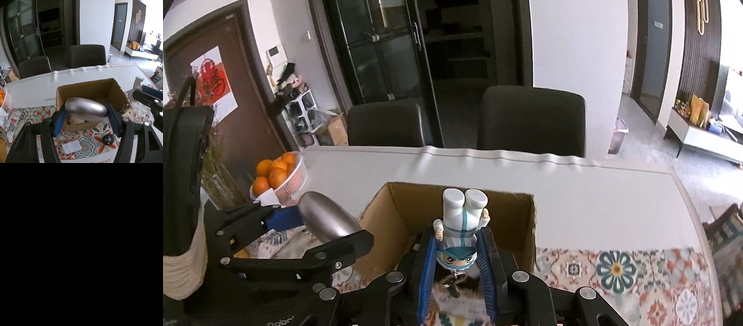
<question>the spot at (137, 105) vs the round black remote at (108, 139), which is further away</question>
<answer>The spot at (137, 105).</answer>
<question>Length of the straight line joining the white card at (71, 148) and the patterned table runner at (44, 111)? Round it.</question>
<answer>About 24 centimetres.</answer>
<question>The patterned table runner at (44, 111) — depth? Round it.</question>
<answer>About 36 centimetres.</answer>
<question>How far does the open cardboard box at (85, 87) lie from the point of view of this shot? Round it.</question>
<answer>About 31 centimetres.</answer>
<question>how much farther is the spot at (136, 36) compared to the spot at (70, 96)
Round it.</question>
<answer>About 152 centimetres.</answer>
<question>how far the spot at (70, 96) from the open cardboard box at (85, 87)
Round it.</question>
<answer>About 8 centimetres.</answer>
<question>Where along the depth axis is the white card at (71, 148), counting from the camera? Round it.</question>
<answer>About 23 centimetres.</answer>
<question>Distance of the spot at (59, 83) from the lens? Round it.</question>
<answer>About 50 centimetres.</answer>
